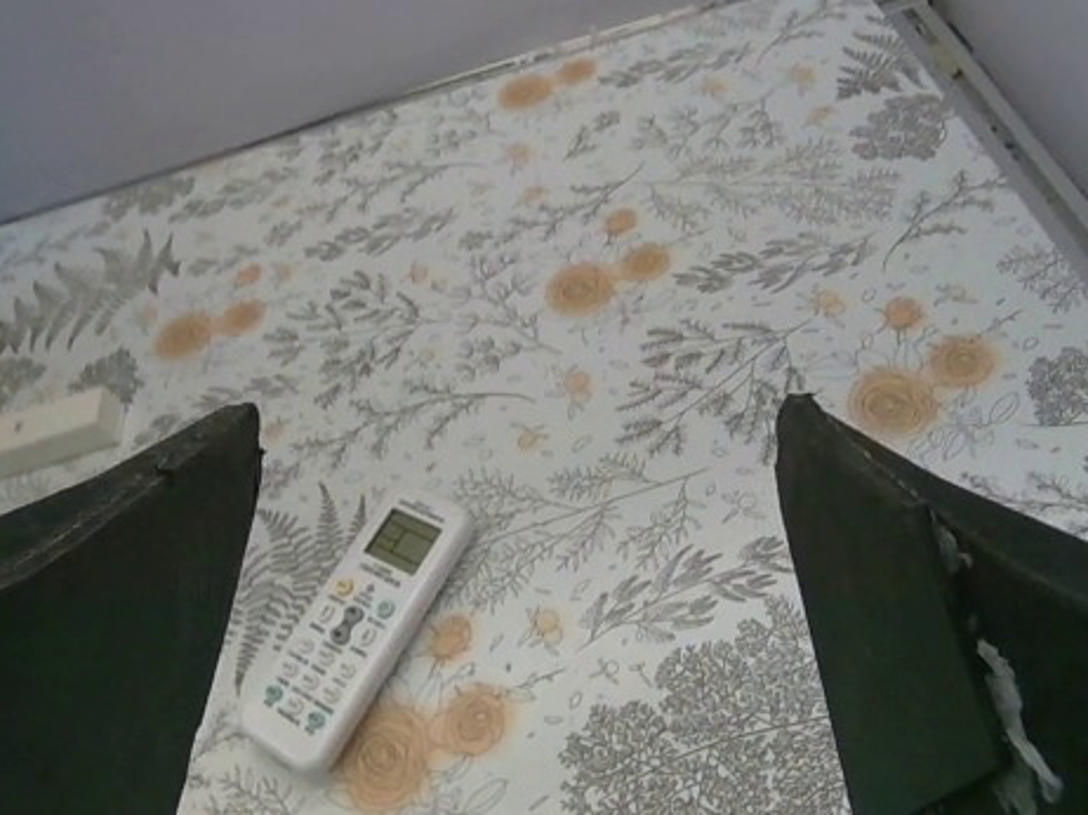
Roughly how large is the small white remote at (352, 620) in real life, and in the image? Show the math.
Physical size ≈ 13.0 cm
Edge pixels: (270, 751), (432, 494)
Apparent size = √((432 - 270)² + (751 - 494)²) = 304 px
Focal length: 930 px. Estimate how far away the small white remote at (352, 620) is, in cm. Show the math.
Depth = focal length × physical size / apparent size = 930 × 13.0 / 304 = 39.8 cm
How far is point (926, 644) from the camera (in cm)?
9.4
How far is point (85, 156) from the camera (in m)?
0.736
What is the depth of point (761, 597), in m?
0.398
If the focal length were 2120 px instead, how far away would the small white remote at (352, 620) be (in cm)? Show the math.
Depth = focal length × physical size / apparent size = 2120 × 13.0 / 304 = 90.7 cm
